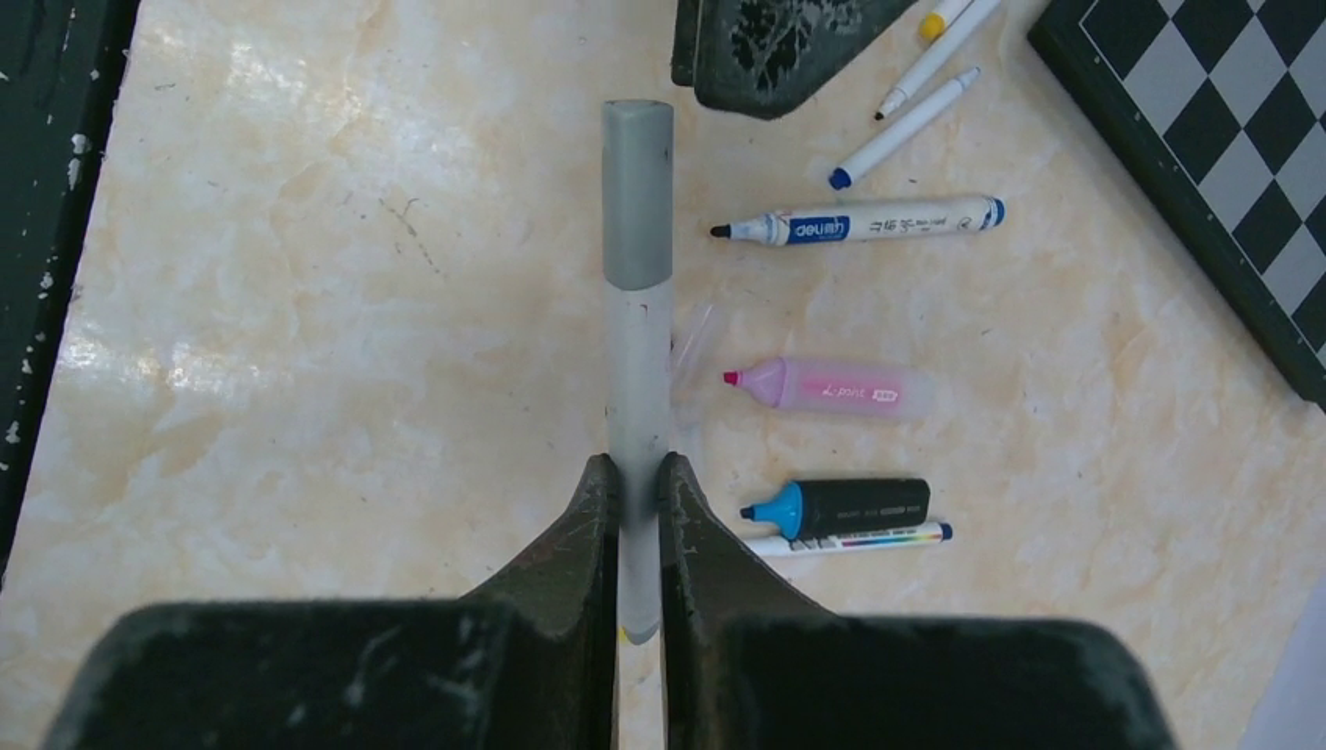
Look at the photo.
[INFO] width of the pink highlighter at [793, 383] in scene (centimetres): 2.2
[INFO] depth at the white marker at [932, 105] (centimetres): 29.0
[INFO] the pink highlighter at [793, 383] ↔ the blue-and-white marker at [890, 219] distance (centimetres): 8.1
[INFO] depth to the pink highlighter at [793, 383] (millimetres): 292
